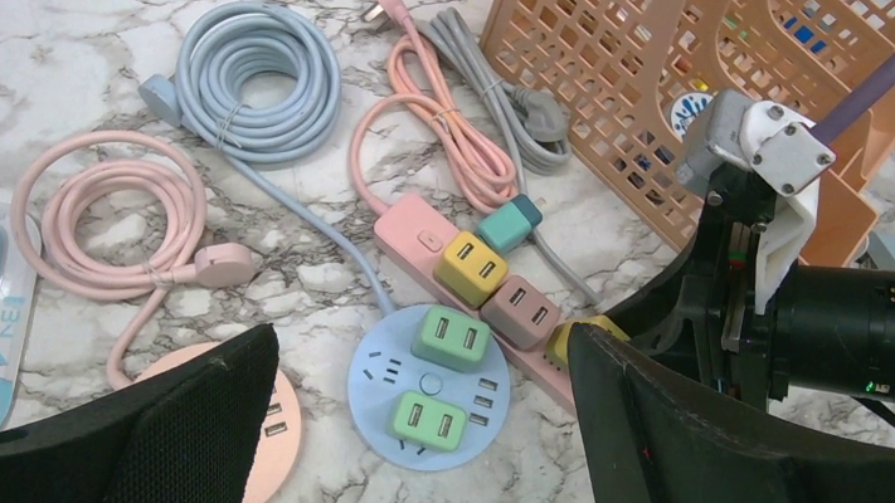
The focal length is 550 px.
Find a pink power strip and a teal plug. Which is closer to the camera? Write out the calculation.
Pink power strip: at (416, 232), depth ≈ 39.0 cm
Teal plug: at (427, 424), depth ≈ 30.4 cm
Depths: 30.4 < 39.0
Answer: teal plug
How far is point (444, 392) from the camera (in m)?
0.357
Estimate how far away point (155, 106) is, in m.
0.395
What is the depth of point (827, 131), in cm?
18.1
